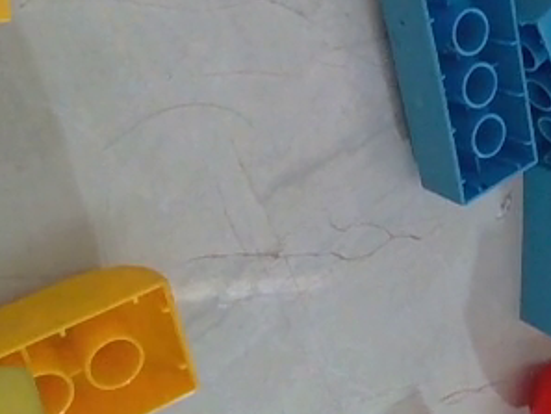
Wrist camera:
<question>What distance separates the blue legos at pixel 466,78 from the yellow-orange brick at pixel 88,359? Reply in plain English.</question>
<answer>Around 11.7 cm.</answer>
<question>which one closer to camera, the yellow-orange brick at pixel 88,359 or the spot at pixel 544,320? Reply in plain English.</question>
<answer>Going with the yellow-orange brick at pixel 88,359.</answer>
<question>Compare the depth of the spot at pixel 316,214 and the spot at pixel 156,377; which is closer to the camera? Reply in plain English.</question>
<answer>The spot at pixel 156,377, by the look of it.</answer>
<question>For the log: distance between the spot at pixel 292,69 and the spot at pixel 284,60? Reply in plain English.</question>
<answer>Roughly 0.3 cm.</answer>
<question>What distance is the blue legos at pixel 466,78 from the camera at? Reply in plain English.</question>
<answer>Somewhere near 19.4 cm.</answer>
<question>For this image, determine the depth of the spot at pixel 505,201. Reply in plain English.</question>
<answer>The camera is 24.8 cm from the spot at pixel 505,201.</answer>
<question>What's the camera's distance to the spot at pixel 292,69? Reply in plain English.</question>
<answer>Estimated at 19.4 cm.</answer>
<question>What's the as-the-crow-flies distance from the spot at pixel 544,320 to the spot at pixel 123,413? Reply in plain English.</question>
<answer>Around 15.4 cm, point to point.</answer>
